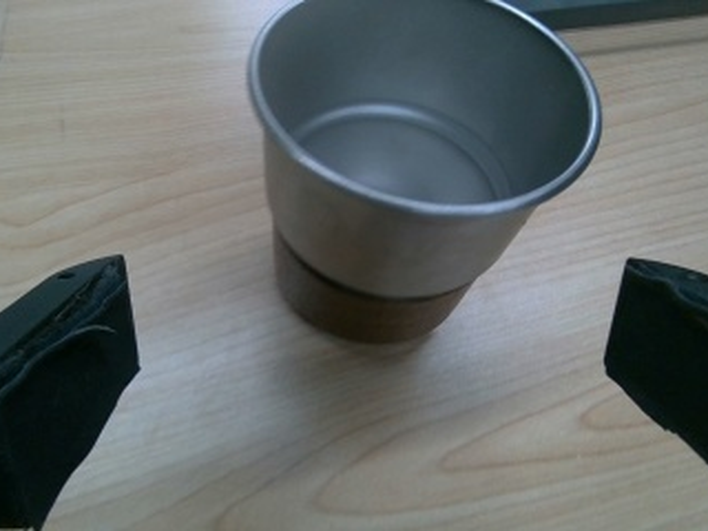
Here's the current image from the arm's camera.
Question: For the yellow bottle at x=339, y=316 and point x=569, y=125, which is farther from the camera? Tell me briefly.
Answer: I can't see the yellow bottle here.

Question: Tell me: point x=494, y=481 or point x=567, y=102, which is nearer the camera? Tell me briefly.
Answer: Point x=567, y=102 sits closer.

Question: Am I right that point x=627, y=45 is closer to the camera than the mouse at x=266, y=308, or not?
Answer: The camera can't see the mouse from here.

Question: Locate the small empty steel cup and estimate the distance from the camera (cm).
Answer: x=421, y=155, 15.2 centimeters

